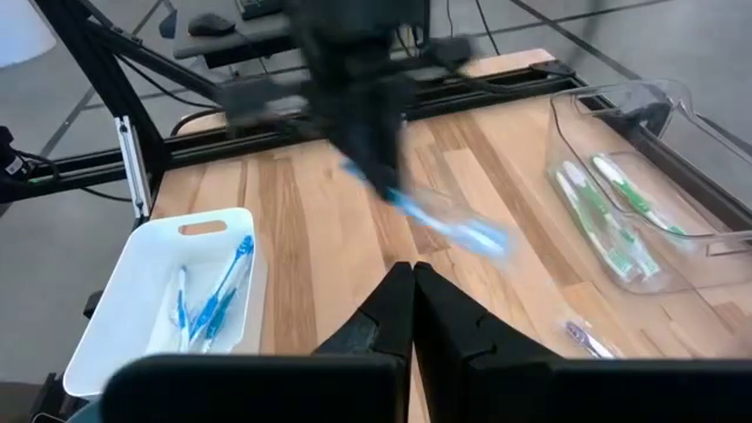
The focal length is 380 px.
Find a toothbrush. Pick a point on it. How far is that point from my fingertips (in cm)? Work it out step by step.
Where the fingertips would meet: pixel (412, 278), depth ~ 10.9 cm
Toothbrush: pixel (638, 250), depth ~ 41.7 cm
Forward = object depth - fingertip depth = 41.7 - 10.9 = 30.8 cm
Right of the fingertips ~ 28.0 cm
Down from the fingertips ~ 2.2 cm
Straight-line distance = sqrt(forward**2 + right**2 + down**2) = sqrt(30.8**2 + 28.0**2 + 2.2**2) = 41.7 cm
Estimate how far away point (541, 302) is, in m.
0.399
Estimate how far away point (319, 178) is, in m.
0.586
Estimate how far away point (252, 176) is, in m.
0.607
